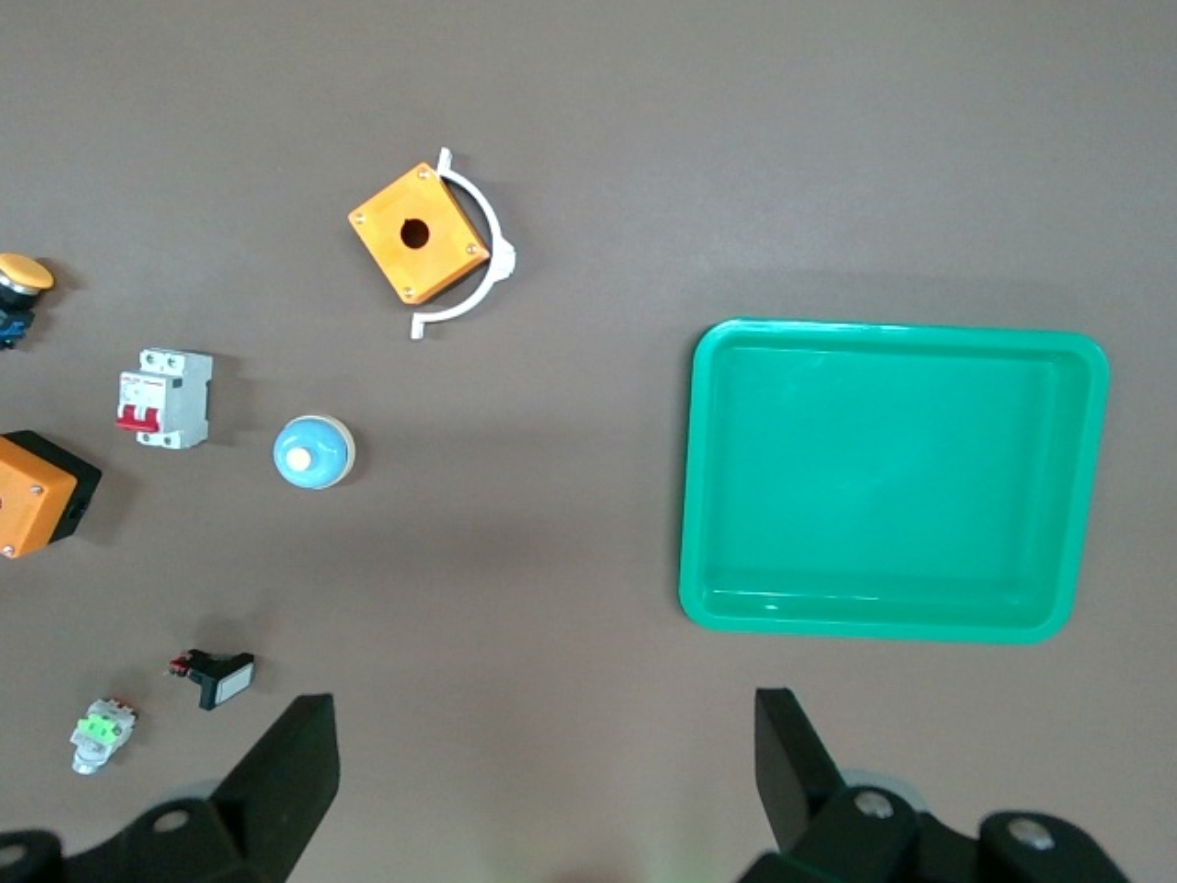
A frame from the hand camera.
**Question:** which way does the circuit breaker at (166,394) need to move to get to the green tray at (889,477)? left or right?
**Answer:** right

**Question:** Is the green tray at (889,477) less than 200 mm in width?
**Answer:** no

